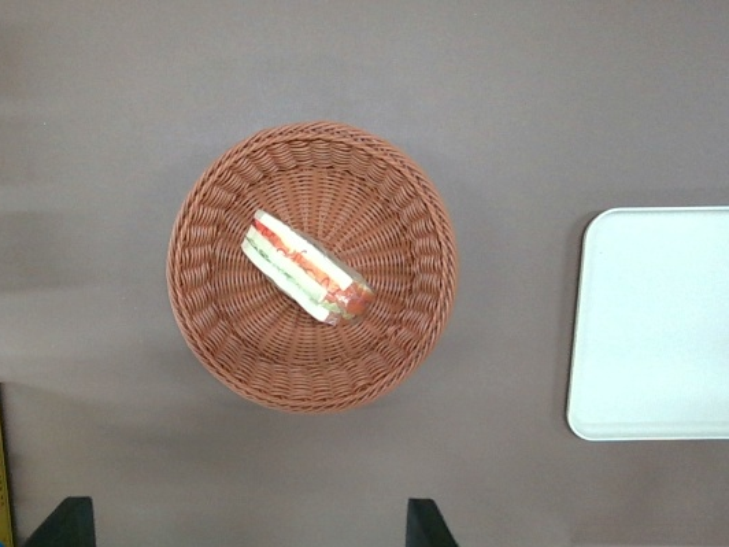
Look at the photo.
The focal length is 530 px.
the sandwich seen at (304, 266) camera range ... 49.0 cm.
the basket seen at (222, 343) ahead of fingertips along the gripper's pointing direction ... 41.7 cm.
lateral correction for the sandwich seen at (304, 266) ... Right by 2.4 cm.
